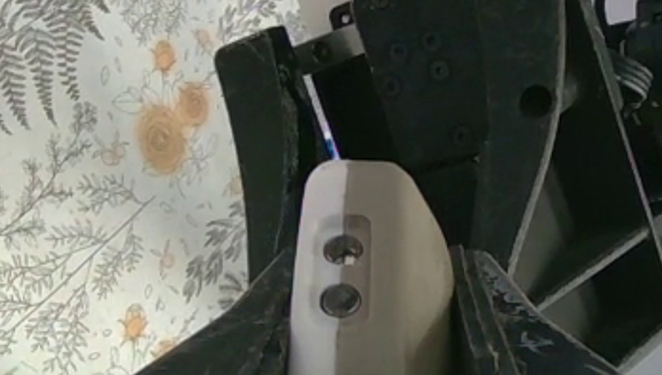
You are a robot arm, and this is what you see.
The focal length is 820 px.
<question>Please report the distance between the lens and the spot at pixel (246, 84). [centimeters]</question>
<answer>Approximately 22.2 centimeters</answer>
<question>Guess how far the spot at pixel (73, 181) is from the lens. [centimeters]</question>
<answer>Approximately 47.4 centimeters</answer>
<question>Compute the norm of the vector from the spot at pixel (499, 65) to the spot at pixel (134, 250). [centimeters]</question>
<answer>Approximately 36.8 centimeters</answer>
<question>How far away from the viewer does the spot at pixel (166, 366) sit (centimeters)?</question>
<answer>Approximately 9.2 centimeters</answer>
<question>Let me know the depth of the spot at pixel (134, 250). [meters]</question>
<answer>Approximately 0.508 meters</answer>
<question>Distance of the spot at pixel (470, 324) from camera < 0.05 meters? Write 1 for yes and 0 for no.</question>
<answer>0</answer>
